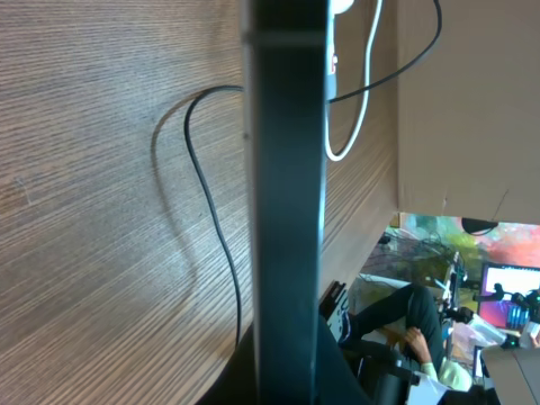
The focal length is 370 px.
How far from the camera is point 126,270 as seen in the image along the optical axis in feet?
0.920

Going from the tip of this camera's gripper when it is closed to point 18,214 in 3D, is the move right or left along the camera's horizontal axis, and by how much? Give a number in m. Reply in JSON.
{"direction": "left", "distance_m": 0.149}

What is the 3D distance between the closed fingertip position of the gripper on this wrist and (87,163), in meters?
0.204

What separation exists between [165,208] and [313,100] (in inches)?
10.81

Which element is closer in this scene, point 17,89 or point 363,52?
point 17,89

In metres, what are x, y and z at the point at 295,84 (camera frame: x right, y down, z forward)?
(0.003, -0.014, 0.044)

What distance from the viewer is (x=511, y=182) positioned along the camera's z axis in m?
0.744

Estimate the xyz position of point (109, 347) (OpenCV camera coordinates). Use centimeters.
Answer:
(-11.9, 10.7, 27.6)

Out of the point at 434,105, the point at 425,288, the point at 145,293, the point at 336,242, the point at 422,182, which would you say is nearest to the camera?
the point at 145,293

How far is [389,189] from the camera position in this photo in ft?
2.742

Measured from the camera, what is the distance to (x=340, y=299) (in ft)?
1.966

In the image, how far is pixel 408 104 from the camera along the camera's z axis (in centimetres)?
79.1

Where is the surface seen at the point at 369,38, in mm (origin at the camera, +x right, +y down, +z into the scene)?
(172, -282, 618)

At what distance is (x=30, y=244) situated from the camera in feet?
0.733

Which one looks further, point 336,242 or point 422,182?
point 422,182

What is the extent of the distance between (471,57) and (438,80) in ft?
0.239

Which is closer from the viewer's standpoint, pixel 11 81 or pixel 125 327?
pixel 11 81

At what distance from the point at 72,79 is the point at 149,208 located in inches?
4.09

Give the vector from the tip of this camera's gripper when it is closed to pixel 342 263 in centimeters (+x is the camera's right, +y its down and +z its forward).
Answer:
(12.6, 7.6, 55.3)

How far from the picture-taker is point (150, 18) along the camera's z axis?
270mm

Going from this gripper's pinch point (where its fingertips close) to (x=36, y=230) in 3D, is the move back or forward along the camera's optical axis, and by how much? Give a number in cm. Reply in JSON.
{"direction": "forward", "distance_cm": 13.0}

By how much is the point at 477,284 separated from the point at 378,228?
71.99 inches

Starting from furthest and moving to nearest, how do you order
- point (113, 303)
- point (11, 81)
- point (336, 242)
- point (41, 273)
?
1. point (336, 242)
2. point (113, 303)
3. point (41, 273)
4. point (11, 81)

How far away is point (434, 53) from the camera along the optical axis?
720 millimetres

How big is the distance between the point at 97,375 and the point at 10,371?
60mm

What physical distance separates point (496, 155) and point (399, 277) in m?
1.690

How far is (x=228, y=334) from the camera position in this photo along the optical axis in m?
0.396
